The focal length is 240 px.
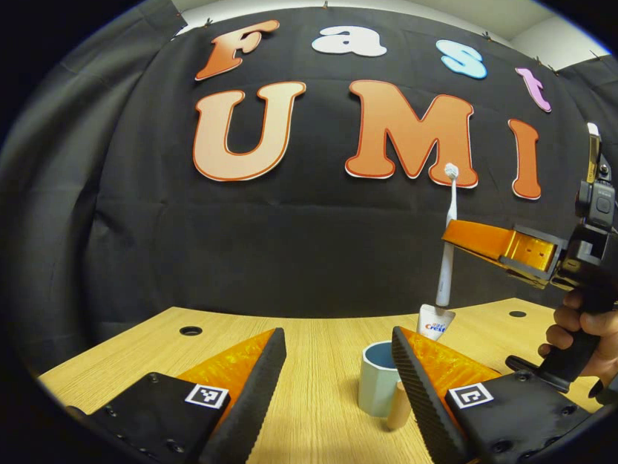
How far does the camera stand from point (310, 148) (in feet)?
1.93

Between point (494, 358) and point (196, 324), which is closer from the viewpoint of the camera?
point (494, 358)

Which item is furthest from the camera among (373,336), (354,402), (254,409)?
(373,336)

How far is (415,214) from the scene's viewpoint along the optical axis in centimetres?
58.6

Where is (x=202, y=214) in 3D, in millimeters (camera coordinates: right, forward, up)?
(-301, 622, 55)

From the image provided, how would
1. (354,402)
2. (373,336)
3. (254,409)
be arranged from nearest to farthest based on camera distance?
(254,409) → (354,402) → (373,336)

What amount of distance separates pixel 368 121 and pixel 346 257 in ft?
1.40

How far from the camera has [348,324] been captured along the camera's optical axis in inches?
23.07

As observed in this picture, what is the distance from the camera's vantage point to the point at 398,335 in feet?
0.41

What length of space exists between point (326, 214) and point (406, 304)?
1.195 ft

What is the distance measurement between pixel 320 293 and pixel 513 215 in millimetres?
670

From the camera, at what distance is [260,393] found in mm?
83

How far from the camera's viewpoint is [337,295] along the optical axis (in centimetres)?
61.3

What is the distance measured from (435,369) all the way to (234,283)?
0.61 meters

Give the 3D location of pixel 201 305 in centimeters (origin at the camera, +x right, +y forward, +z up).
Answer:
(-33.4, 64.1, -24.8)

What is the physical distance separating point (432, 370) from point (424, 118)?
714 millimetres

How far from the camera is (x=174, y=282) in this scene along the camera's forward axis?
0.64 m

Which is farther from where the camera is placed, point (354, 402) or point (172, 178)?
point (172, 178)

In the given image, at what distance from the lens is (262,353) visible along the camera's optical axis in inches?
4.26

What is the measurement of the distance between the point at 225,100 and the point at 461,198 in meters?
0.78

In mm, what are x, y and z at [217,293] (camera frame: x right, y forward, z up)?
(-272, 633, -198)

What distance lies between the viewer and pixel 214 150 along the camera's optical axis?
1.979ft
